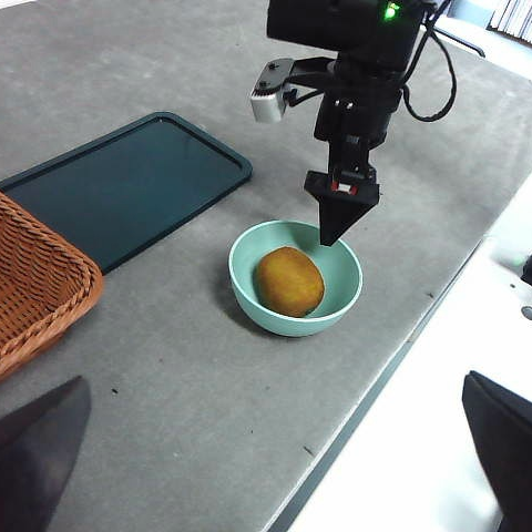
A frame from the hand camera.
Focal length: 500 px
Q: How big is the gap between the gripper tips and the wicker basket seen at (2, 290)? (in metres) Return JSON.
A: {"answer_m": 0.387}
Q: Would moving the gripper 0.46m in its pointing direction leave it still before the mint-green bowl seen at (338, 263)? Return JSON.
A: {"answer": false}
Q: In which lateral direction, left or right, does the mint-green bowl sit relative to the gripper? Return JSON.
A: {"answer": "right"}
